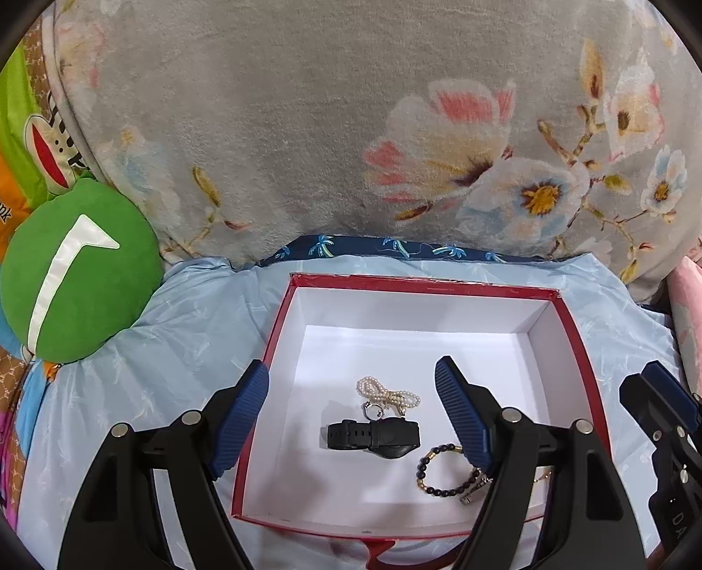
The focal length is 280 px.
Compare the depth of point <325, 99> and point <505, 469>. Which is farther? Answer: point <325, 99>
Give me the depth of point <509, 233>. Answer: 38.2 cm
what's the gap in depth from point <308, 436> to point <417, 203> Answer: 10.3 cm
Relative to the camera, is point <506, 443> nearer than point <288, 453>? Answer: yep
What is the Euclidean distance between point <505, 469> and point <417, 203>? Answer: 34.8 cm
